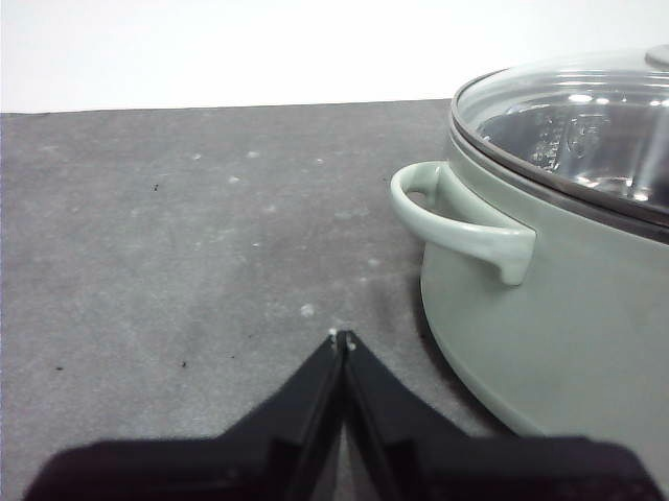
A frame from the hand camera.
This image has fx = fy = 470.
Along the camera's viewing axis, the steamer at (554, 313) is 17.9 cm out.
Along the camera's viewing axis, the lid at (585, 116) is 32.1 cm out.
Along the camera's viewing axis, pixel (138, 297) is 33.9 cm out.
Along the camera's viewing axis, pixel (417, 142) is 59.6 cm out.
